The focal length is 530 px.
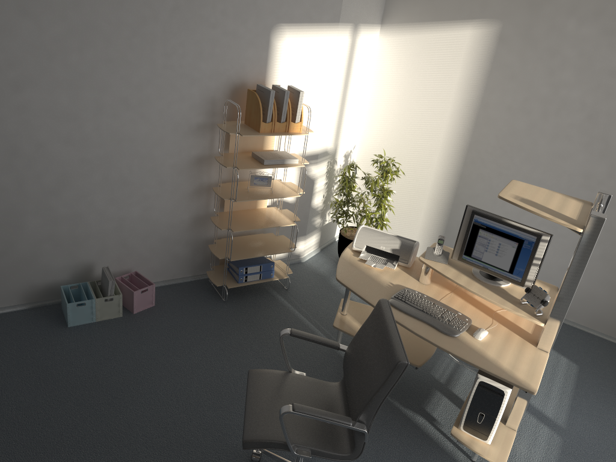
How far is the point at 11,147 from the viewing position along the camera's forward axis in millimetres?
3356

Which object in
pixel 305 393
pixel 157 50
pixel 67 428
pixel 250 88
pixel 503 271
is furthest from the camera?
pixel 250 88

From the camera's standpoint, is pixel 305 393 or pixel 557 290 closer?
pixel 305 393

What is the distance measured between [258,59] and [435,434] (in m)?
2.86

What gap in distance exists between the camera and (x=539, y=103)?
14.3 ft

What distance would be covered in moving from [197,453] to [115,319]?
1.36 meters

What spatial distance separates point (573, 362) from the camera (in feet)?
13.8

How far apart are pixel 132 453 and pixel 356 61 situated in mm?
3500

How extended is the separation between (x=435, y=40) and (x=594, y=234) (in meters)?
2.58

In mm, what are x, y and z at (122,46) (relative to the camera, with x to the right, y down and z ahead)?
(-1195, -1191, 3436)

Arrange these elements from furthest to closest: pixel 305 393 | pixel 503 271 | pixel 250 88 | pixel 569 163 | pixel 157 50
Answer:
1. pixel 569 163
2. pixel 250 88
3. pixel 157 50
4. pixel 503 271
5. pixel 305 393

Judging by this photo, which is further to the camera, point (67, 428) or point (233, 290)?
point (233, 290)

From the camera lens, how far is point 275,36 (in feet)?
13.0

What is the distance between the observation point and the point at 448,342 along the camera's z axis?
294 centimetres

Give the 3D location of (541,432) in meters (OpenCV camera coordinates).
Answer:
(1.51, 1.30, 3.46)

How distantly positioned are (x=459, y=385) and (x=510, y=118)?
7.40 ft

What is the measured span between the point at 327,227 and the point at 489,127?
1.78m

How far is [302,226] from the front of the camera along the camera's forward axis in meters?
4.91

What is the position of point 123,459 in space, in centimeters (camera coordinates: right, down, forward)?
(-98, 121, 282)

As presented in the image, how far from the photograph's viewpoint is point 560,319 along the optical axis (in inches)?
114

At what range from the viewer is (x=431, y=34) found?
462cm

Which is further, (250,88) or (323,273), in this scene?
(323,273)

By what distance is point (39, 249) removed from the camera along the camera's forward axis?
3732mm
